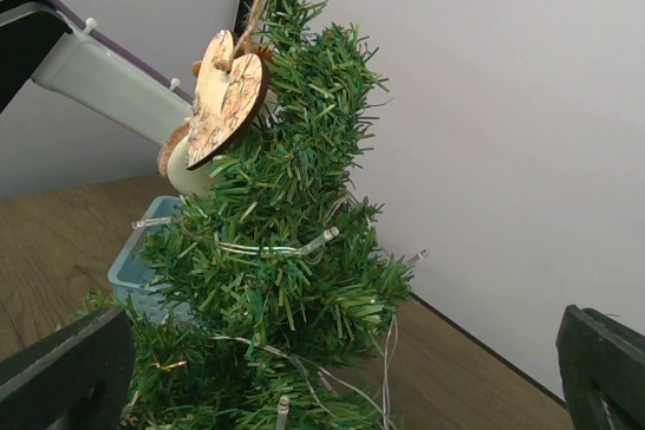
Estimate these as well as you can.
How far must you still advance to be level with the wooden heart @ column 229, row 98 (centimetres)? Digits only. 16.2
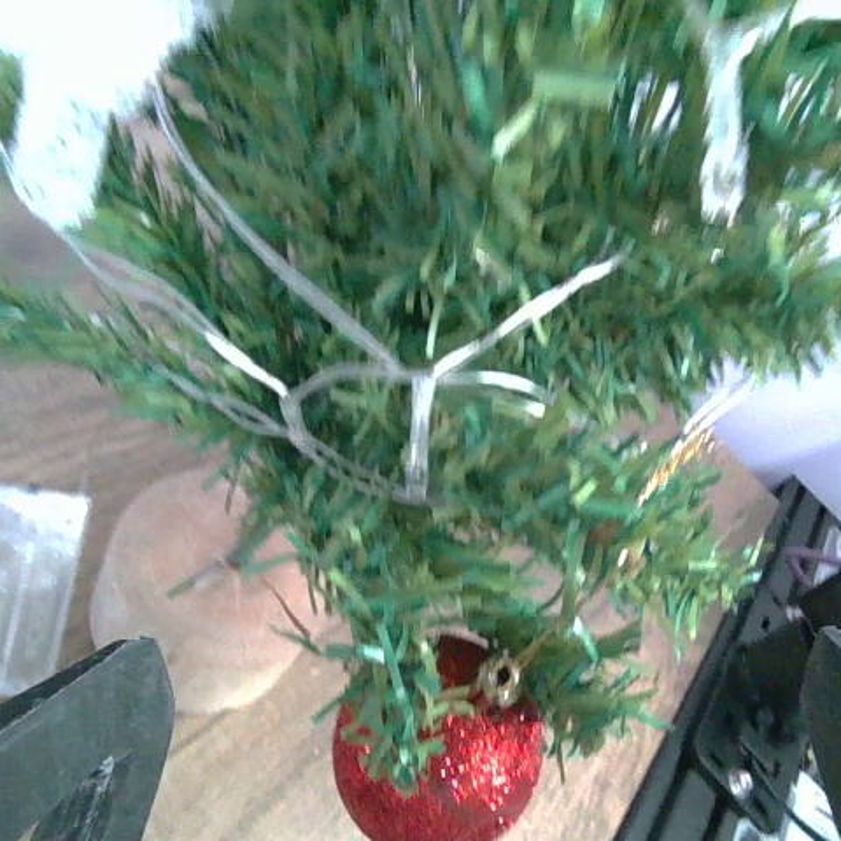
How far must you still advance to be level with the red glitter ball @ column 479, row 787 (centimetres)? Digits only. 2.3
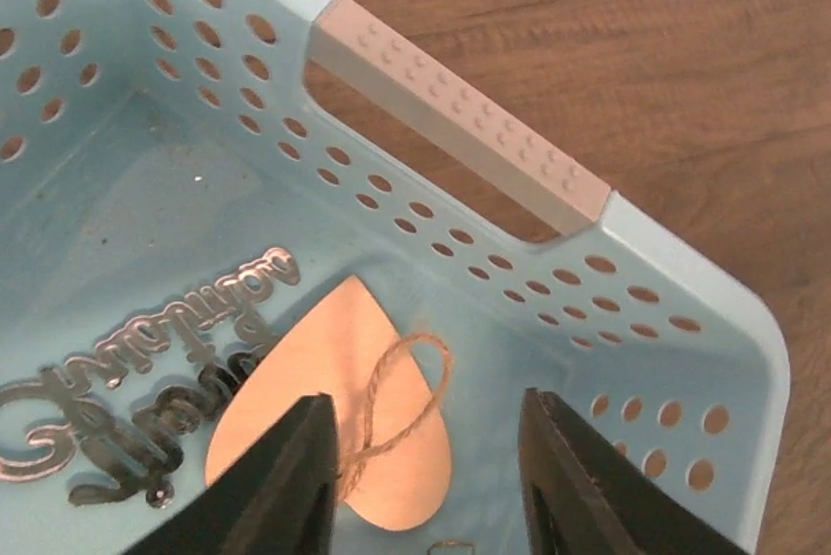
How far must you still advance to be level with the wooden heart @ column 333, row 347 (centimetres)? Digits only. 7.2
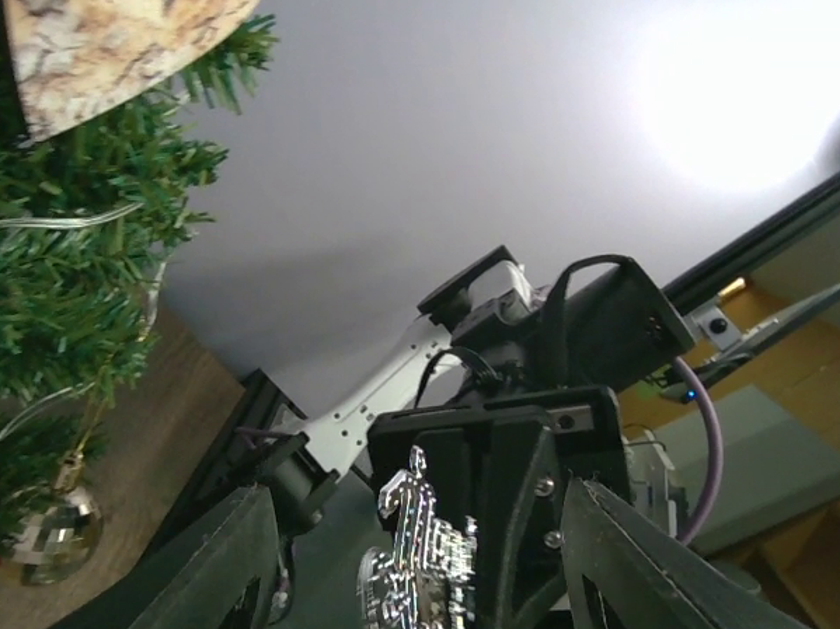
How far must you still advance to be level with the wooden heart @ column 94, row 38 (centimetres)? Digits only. 6.6
